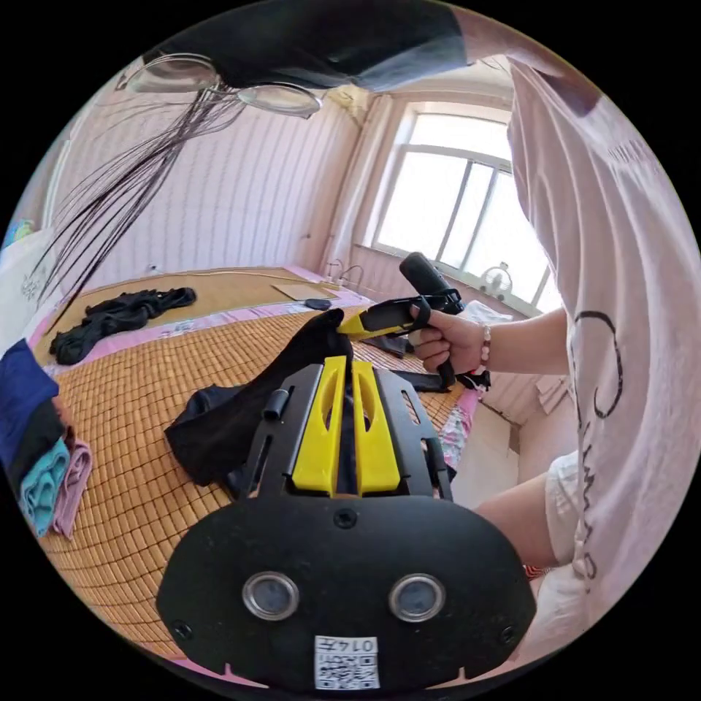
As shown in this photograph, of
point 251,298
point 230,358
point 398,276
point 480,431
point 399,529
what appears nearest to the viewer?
point 399,529

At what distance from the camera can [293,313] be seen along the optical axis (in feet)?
4.241

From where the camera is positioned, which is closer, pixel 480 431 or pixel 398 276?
pixel 480 431

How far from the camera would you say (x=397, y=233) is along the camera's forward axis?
7.900 feet

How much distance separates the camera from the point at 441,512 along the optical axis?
4.6cm

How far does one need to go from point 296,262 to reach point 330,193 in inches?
40.26

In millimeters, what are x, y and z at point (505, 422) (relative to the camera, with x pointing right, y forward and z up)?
(1889, 2061, -807)

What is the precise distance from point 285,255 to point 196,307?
1.518 m

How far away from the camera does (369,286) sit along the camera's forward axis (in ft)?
8.731

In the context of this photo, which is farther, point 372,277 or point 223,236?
point 372,277

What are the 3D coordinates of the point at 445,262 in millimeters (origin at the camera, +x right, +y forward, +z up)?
(1105, 2179, 1134)

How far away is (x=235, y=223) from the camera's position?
1.608m

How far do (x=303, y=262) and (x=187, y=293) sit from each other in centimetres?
170.4

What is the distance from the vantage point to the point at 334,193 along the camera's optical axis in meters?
2.167

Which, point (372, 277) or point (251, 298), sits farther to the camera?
point (372, 277)

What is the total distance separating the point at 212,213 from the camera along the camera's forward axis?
1.379 m

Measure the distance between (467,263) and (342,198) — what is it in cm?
176.5

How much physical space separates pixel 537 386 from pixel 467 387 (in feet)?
5.092

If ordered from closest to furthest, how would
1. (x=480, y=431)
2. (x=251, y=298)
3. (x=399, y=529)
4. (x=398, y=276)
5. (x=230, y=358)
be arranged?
(x=399, y=529)
(x=230, y=358)
(x=251, y=298)
(x=480, y=431)
(x=398, y=276)

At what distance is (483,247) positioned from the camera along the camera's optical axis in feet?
6.104

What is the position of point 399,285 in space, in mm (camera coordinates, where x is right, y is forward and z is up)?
(577, 2415, 877)

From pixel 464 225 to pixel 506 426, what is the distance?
96.26 inches

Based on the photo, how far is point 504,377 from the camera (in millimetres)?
2034
